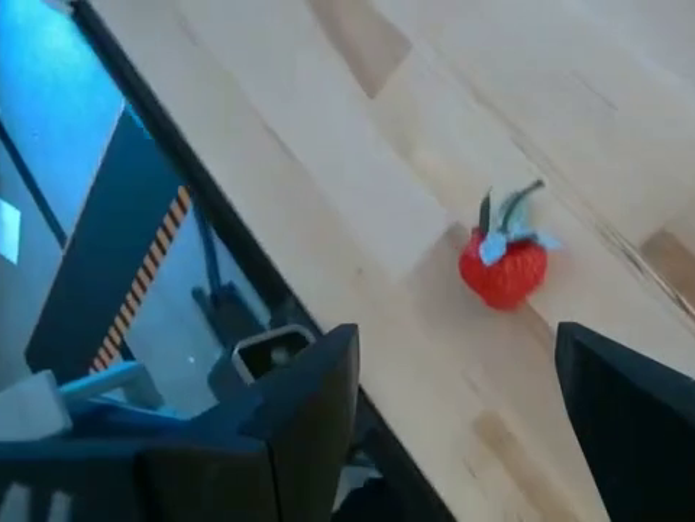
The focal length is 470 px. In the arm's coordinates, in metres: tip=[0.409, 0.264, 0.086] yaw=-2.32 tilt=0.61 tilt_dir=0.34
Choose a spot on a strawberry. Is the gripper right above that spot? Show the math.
Strawberry: pixel (504, 267)
Where the gripper would land: (567, 290)
Error right in the image: about -0.016 m
Error up in the image: about 0.011 m
Image right, in the arm's axes = (cos(yaw), sin(yaw)) = (cos(-2.32), sin(-2.32)) = (-0.681, -0.732)
Image up, in the arm's axes = (-sin(yaw), cos(yaw)) = (0.732, -0.681)
Move = error right * image right + error up * image up = -0.016 * (-0.681, -0.732) + 0.011 * (0.732, -0.681) = (0.019, 0.004) m
Goal = tip + move = (0.409, 0.264) + (0.019, 0.004) = (0.428, 0.268) m
Distance to move = sqrt(0.019^2 + 0.004^2) = 0.019 m
Lined up (within 0.02 m)? 0.019 < 0.02, so yes
